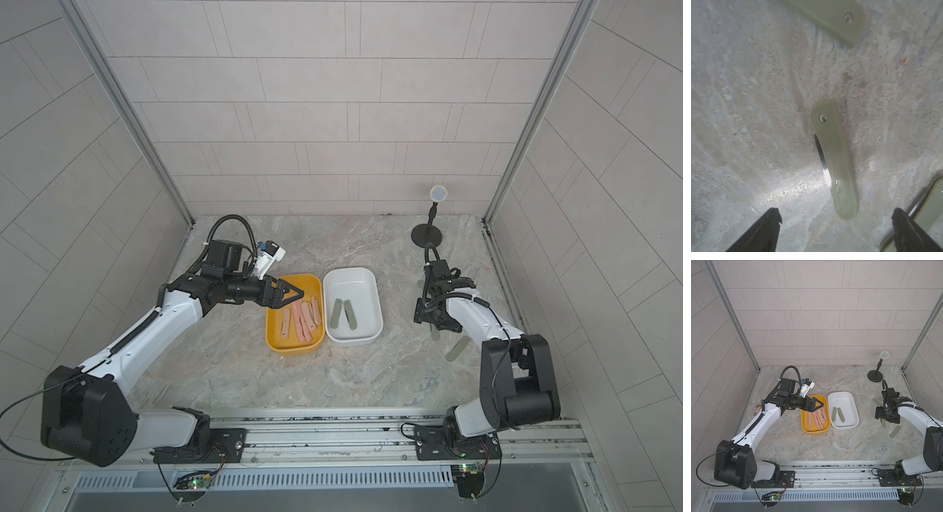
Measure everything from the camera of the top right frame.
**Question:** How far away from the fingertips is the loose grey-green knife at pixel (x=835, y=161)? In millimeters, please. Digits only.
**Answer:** 36

